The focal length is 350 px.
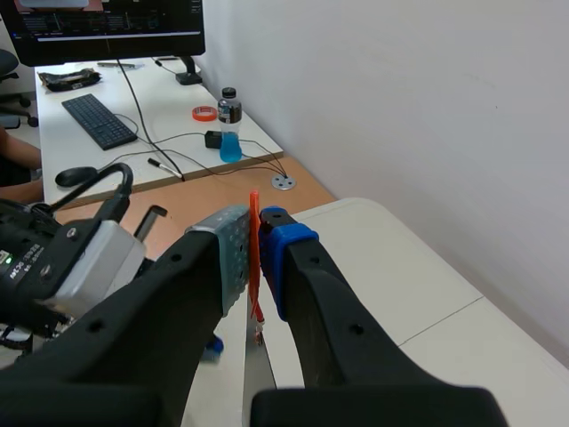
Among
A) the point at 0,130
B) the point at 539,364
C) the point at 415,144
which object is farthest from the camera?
the point at 0,130

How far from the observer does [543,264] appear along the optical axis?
54.5 centimetres

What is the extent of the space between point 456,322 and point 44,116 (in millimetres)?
1402

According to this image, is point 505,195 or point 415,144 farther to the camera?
point 415,144

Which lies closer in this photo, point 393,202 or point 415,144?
point 415,144

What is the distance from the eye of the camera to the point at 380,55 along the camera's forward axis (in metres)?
0.712

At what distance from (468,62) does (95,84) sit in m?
1.417

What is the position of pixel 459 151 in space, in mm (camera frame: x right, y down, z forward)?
(304, -107, 621)

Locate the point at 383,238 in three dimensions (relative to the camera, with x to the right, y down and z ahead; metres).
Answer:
(0.155, 0.045, 0.578)

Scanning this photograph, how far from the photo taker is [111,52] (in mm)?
1182

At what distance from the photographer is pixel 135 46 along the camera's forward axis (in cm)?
120.1

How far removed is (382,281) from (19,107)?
3129mm

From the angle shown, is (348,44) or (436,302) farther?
(348,44)

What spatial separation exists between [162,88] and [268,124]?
21.38 inches

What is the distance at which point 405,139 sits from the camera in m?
0.720

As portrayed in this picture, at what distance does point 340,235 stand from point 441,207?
25.0 cm

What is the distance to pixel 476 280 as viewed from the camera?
66.1cm

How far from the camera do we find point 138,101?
133.8 centimetres

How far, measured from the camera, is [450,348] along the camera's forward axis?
437 mm

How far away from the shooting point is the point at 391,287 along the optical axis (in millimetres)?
503

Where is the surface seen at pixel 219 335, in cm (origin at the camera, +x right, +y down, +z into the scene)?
(-8.7, 15.3, 42.8)

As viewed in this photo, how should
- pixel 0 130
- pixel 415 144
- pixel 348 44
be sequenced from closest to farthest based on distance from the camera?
pixel 415 144, pixel 348 44, pixel 0 130

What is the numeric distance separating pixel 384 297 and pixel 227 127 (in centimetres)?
72.3
